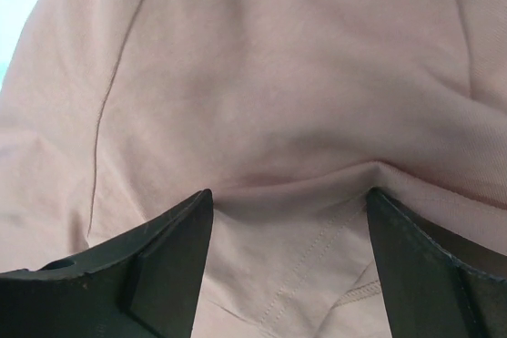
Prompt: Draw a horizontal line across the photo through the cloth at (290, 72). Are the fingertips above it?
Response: no

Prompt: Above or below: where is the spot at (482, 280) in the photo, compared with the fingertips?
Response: below

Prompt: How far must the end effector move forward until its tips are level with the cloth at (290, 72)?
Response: 1.2 in

